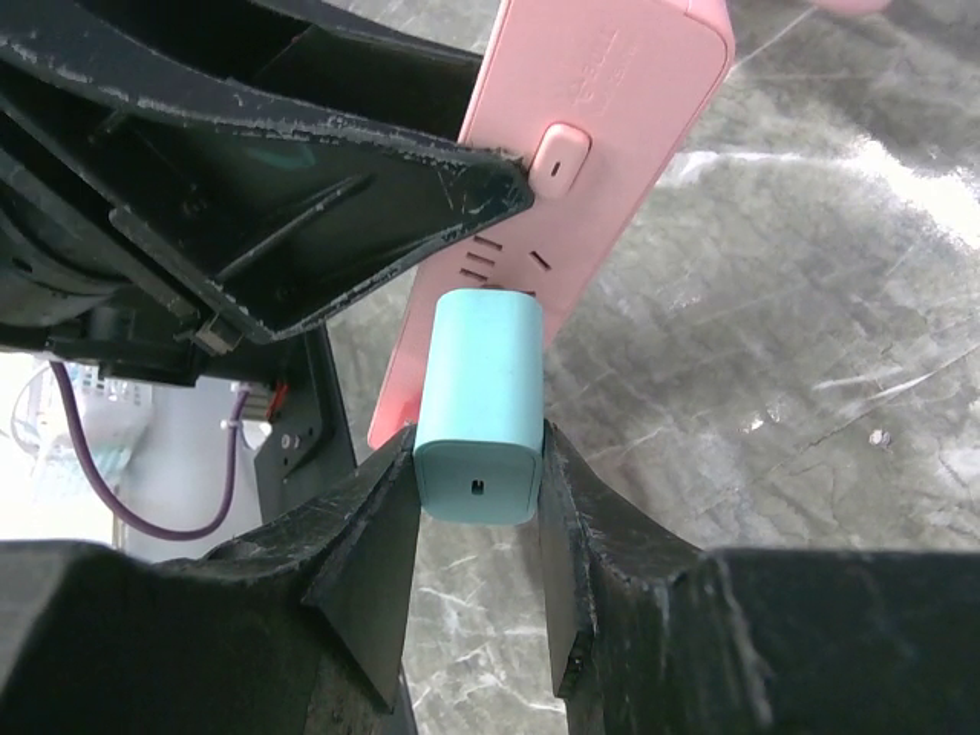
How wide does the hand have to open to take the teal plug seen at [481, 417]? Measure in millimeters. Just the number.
26
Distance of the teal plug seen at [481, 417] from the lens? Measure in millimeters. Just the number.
122
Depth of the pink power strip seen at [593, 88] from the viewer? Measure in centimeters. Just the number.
11.9
